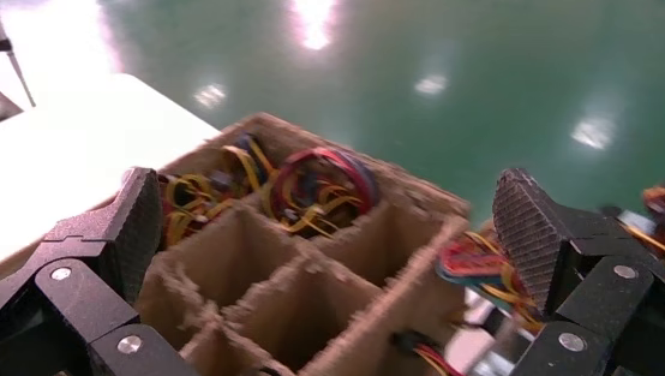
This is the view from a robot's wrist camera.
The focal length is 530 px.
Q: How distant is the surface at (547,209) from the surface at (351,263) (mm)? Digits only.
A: 350
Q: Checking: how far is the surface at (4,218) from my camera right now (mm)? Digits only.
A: 858
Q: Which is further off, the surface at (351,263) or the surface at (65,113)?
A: surface at (65,113)
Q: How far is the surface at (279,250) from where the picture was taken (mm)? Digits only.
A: 468
